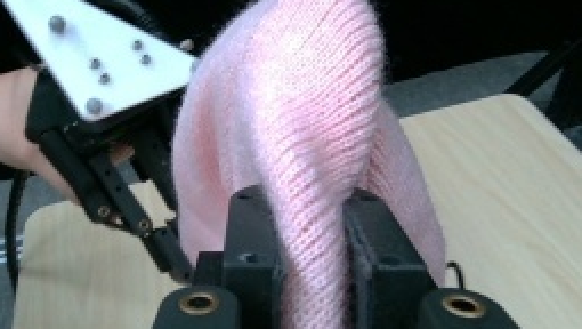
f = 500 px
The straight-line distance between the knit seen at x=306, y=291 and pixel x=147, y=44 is seventeen centimetres.
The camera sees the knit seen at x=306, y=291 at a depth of eight centimetres.
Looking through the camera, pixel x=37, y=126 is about twenty-four centimetres away.
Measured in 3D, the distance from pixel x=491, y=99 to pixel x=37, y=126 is fifty-two centimetres.
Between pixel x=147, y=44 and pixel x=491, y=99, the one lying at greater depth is pixel x=491, y=99.
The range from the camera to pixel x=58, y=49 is twenty centimetres.
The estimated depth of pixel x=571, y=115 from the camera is one hundred fifty centimetres.
